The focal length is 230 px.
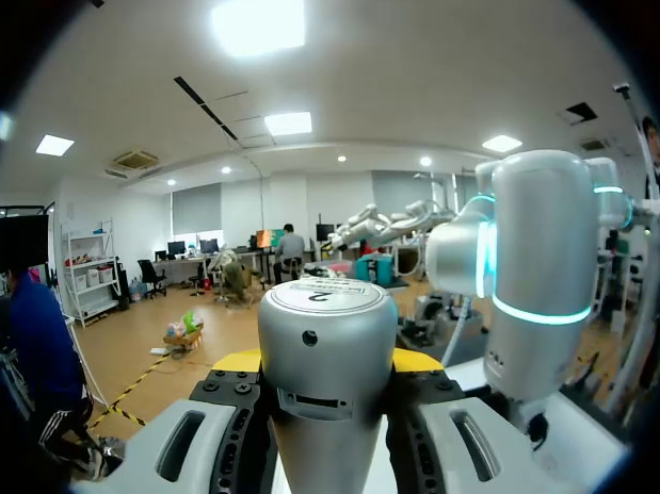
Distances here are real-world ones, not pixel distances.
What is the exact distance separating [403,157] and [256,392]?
15.414ft

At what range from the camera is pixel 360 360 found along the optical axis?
0.209ft

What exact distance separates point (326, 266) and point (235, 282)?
211.7cm

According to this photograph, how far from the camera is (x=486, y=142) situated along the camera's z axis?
120.34 inches

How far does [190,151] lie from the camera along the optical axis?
2994 millimetres

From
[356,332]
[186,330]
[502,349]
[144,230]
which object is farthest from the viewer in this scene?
[144,230]

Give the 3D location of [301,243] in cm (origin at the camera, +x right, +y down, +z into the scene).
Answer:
(-48.7, -6.3, 381.2)

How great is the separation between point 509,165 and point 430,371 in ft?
0.472

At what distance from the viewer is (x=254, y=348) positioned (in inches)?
80.25

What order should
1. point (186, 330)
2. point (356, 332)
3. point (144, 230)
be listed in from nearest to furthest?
point (356, 332), point (186, 330), point (144, 230)

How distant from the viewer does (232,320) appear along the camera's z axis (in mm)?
2745

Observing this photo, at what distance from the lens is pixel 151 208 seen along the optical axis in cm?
414.4

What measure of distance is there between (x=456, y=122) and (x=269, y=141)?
115.34 inches

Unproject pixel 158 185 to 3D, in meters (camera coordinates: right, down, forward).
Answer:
(-3.814, -1.399, 3.826)

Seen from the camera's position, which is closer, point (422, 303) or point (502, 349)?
point (502, 349)

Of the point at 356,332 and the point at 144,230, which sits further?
the point at 144,230

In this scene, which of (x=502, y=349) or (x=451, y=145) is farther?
(x=451, y=145)

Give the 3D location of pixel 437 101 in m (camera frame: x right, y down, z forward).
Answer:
(1.316, -1.809, 2.128)

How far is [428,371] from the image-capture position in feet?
0.241

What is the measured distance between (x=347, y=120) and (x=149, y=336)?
392.7 cm

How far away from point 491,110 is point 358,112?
1.830 meters

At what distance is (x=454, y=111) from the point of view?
2.279m

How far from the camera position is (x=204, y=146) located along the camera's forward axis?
293.6 centimetres
